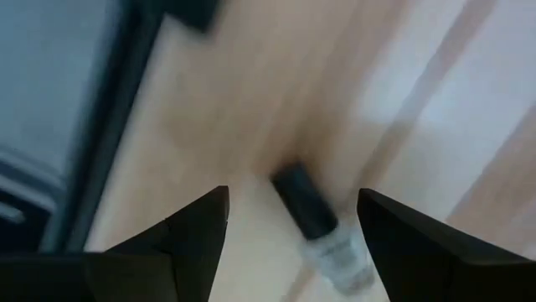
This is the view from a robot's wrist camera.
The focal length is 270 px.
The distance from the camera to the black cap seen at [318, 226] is 12.9 cm.
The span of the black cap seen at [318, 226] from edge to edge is 1.8 cm.
